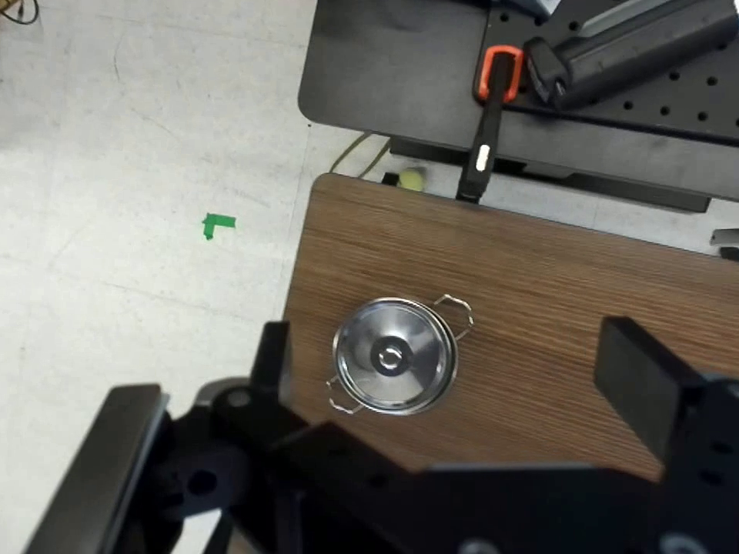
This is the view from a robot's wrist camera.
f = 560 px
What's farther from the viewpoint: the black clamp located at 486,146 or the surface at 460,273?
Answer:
The surface at 460,273.
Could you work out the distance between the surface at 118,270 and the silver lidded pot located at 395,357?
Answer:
Around 43.7 inches.
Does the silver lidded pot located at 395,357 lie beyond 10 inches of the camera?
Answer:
Yes.
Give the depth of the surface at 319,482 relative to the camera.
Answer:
Around 3.3 inches.
